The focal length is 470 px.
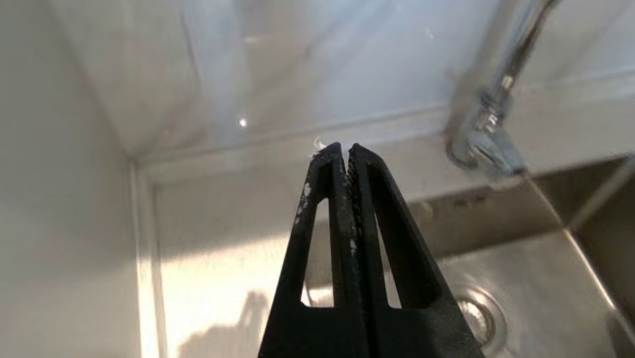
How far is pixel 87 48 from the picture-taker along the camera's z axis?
0.42m

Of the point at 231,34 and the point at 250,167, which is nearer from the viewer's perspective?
the point at 231,34

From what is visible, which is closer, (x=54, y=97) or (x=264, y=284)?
(x=54, y=97)

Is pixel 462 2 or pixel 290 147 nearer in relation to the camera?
pixel 462 2

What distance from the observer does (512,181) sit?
616mm

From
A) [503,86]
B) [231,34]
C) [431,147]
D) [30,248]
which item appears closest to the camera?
[30,248]

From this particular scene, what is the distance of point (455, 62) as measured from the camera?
570 millimetres

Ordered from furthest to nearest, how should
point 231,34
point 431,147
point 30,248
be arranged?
point 431,147 → point 231,34 → point 30,248

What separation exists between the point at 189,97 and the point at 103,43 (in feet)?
0.34

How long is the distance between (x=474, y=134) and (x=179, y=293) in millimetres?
405

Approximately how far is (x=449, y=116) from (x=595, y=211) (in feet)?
1.08

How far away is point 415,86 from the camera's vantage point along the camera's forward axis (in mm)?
588

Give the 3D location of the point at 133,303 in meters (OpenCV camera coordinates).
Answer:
(-0.174, 0.117, 0.437)

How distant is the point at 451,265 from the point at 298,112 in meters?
0.40

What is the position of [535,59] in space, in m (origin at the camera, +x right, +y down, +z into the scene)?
(0.277, -0.152, 0.602)

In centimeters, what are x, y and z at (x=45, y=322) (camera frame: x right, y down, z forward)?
(-16.3, 8.6, 27.5)

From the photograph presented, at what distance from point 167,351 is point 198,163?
22.5 cm

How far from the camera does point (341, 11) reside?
466 millimetres

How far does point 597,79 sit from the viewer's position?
671 millimetres

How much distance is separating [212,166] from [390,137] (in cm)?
24.4

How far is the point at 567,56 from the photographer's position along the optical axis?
61.5cm

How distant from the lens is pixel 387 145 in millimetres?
657

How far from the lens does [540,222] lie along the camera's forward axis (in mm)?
767
